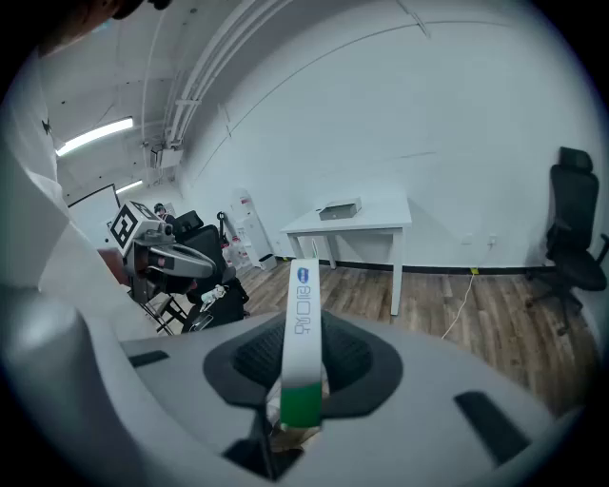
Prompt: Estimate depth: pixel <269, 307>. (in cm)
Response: About 137.5 centimeters from the camera.

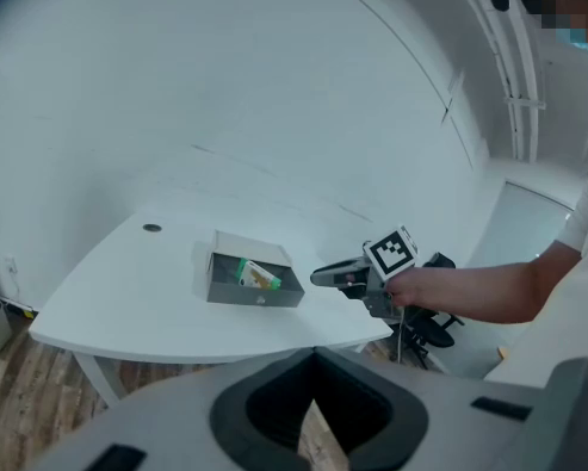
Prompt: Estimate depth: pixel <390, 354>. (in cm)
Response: About 137.9 centimeters from the camera.

